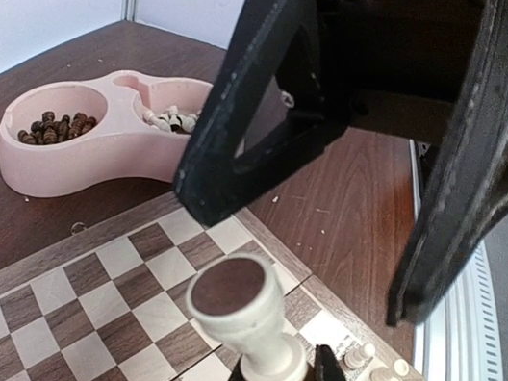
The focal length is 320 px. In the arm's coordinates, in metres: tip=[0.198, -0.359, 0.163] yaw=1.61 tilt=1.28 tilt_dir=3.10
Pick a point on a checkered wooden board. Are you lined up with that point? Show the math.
Checkered wooden board: at (98, 336)
Where the gripper would land, going straight down: (287, 360)
Error right in the image ≈ -0.100 m
Error up in the image ≈ 0.035 m
Image right, in the arm's axes = (cos(yaw), sin(yaw)) = (cos(1.61), sin(1.61)) = (-0.039, 0.999)
Image up, in the arm's axes = (-sin(yaw), cos(yaw)) = (-0.999, -0.039)
Move = error right × image right + error up × image up = -0.100 × (-0.039, 0.999) + 0.035 × (-0.999, -0.039) = (-0.031, -0.101) m
Goal = tip + move = (0.198, -0.359) + (-0.031, -0.101) = (0.167, -0.460) m
Length of the move = √((-0.031)² + (-0.101)²) = 0.106 m
Lined up (within 0.02 m)? 0.106 ≥ 0.02, so no
